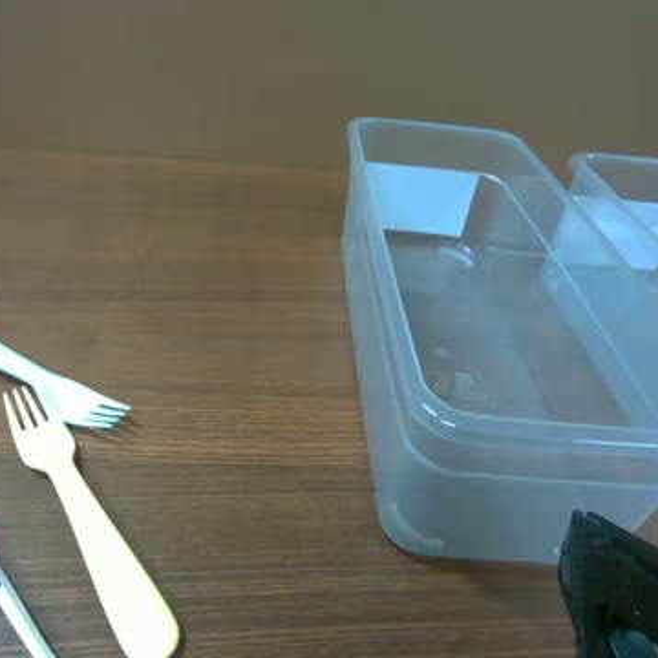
Input: Would pulling the white plastic fork @ [86, 410] to the left bring it closer to the centre of the photo?
Output: no
Input: Would tapping the white plastic fork @ [86, 410] from the right move it closer to the middle of the image?
Output: no
